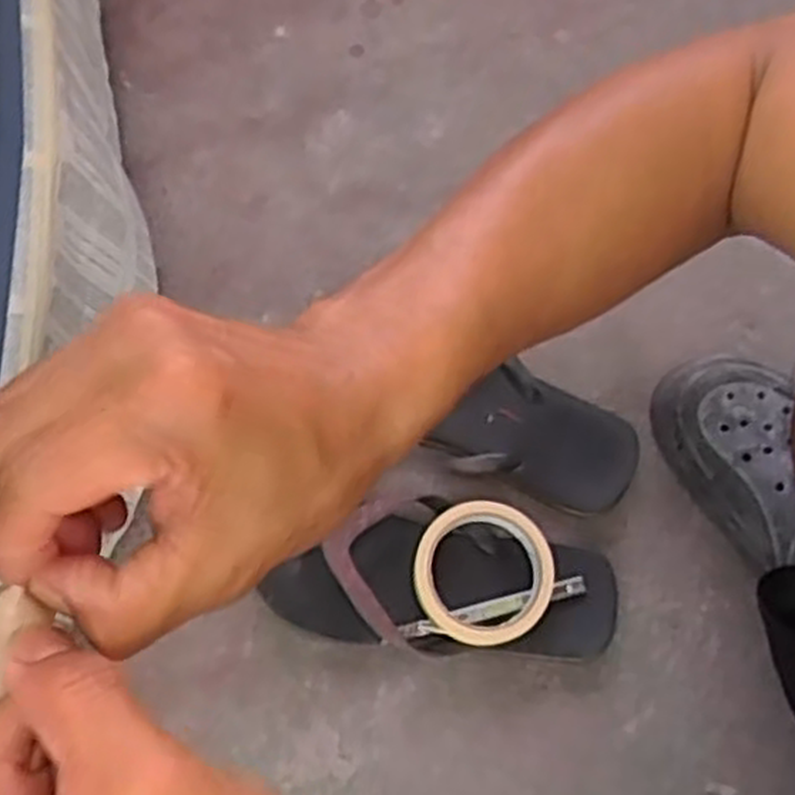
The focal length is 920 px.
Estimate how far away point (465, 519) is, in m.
0.649
